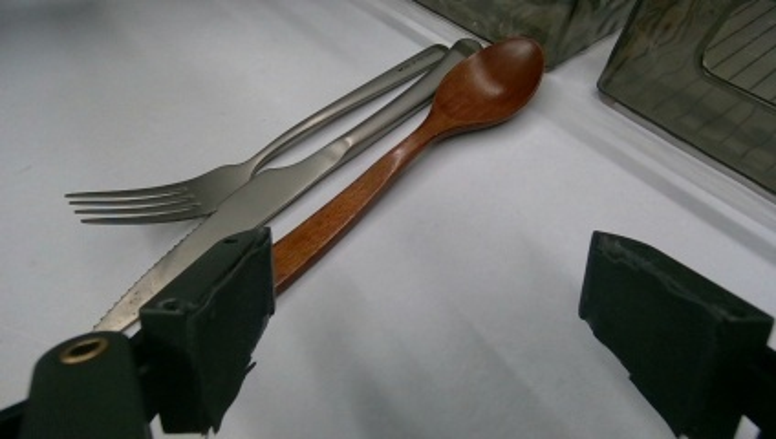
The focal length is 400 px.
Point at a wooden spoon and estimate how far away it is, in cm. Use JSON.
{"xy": [489, 86], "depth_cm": 18.3}
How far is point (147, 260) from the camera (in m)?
0.148
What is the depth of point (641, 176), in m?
0.168
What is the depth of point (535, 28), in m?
0.199
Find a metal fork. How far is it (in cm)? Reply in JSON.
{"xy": [183, 200], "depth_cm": 16.0}
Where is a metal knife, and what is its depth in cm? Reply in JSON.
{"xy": [279, 185], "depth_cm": 16.4}
